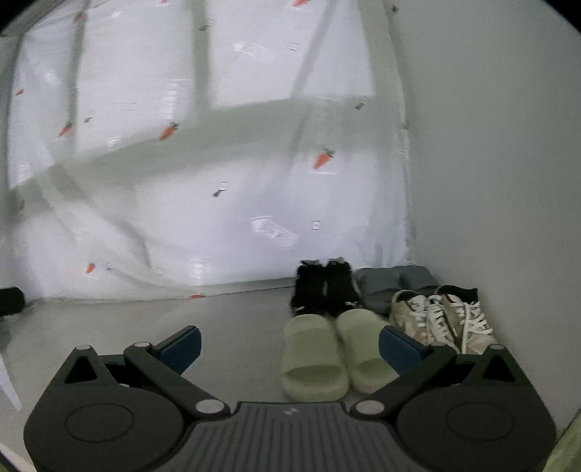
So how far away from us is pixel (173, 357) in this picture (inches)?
3.8 inches

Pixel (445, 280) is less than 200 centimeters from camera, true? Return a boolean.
true

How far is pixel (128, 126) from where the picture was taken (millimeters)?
616 millimeters

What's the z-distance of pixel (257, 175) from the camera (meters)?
0.685 meters

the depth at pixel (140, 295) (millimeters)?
782 millimeters

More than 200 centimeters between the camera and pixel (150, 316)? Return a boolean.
false

